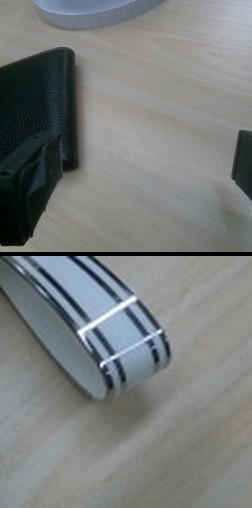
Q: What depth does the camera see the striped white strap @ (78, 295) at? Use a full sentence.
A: The estimated depth of the striped white strap @ (78, 295) from the camera is 12.3 centimetres.
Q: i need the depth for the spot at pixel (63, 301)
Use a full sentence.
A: In this image, the depth of the spot at pixel (63, 301) is roughly 12.2 centimetres.
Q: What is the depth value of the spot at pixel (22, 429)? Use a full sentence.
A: Seen from the camera, the spot at pixel (22, 429) lies at a depth of 12.6 centimetres.
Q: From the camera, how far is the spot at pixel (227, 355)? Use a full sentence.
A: In this image, the depth of the spot at pixel (227, 355) is roughly 14.5 centimetres.
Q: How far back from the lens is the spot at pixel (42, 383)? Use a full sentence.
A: The scene depth at the spot at pixel (42, 383) is 13.3 centimetres.
